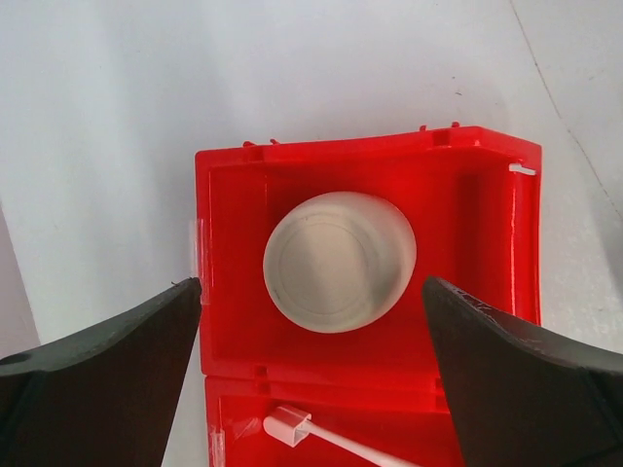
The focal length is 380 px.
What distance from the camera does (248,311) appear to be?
0.740ft

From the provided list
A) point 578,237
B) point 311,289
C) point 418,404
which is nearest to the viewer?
point 311,289

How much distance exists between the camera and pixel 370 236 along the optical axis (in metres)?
0.15

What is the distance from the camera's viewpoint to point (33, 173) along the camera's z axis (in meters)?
0.32

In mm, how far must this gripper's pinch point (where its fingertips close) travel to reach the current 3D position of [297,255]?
13

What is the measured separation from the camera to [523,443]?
79 mm

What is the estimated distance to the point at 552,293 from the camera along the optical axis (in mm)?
230

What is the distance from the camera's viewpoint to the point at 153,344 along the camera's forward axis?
107 millimetres

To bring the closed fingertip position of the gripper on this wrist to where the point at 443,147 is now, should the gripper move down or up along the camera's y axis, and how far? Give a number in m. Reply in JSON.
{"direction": "up", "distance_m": 0.057}

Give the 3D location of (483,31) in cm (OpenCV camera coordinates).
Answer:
(10.3, -12.6, 23.1)

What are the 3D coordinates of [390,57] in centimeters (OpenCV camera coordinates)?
(4.9, -11.5, 24.4)

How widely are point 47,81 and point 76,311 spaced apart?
0.625 ft

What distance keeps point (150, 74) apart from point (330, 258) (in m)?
0.23

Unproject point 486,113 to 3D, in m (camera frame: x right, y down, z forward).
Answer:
(0.106, -0.076, 0.233)

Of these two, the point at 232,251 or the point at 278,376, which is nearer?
the point at 278,376

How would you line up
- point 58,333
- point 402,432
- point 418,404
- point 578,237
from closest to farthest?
1. point 418,404
2. point 578,237
3. point 402,432
4. point 58,333

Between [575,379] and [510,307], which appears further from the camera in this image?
[510,307]

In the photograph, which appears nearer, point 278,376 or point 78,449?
point 78,449

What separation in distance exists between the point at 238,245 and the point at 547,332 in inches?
6.56

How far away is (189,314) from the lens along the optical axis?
13.8cm

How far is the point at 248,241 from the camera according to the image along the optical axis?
234 mm

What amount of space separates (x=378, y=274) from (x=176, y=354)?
7.8cm

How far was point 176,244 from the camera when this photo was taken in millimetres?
288

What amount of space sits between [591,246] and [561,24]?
132mm

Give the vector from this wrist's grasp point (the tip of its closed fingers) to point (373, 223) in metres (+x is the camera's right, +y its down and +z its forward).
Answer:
(0.025, -0.023, 0.001)

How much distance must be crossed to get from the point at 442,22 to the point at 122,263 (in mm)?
287

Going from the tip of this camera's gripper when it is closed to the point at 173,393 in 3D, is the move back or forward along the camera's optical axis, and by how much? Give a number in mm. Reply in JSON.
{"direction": "back", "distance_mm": 28}
